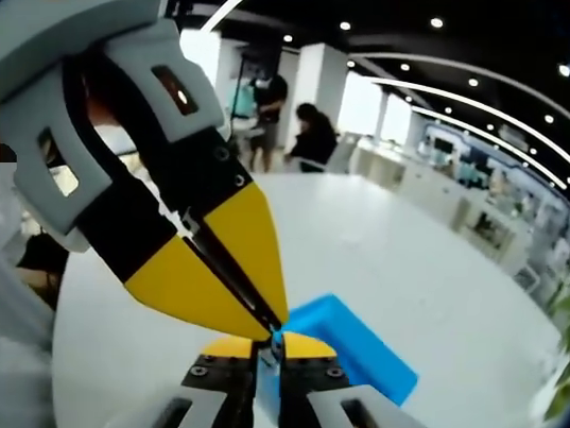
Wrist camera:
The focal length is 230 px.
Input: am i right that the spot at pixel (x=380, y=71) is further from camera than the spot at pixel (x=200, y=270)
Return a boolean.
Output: true
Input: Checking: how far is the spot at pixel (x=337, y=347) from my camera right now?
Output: Approximately 10.1 inches.
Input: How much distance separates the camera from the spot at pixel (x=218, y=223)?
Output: Around 2.4 inches.
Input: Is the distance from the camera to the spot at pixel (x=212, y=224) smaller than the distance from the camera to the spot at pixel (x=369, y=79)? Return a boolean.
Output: true
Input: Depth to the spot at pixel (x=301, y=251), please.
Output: 17.7 inches.
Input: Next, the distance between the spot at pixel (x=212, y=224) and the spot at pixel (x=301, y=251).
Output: Somewhere around 15.7 inches.
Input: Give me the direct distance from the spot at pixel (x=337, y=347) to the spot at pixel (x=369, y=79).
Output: ~177.9 inches
